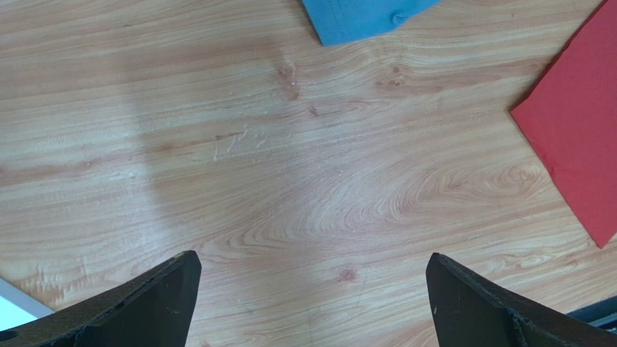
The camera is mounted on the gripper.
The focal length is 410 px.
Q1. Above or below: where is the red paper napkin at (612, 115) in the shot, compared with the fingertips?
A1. Above.

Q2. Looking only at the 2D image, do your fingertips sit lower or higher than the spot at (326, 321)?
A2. Higher.

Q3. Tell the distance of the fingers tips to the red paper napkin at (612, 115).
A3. 16.2 inches.

